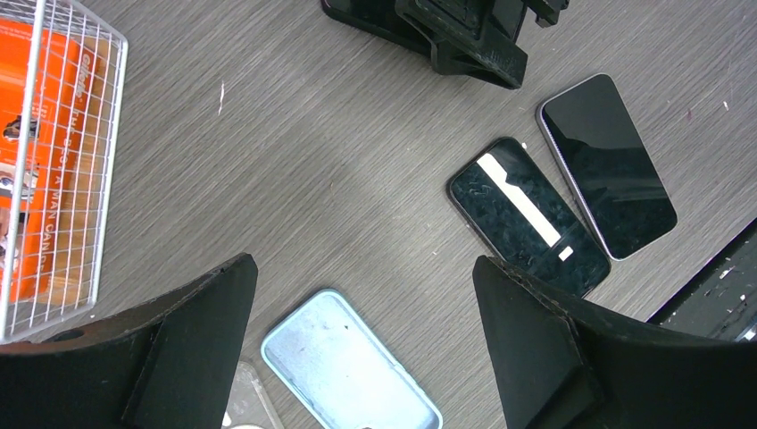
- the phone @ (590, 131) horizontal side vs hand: Right
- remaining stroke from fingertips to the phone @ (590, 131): 171 mm
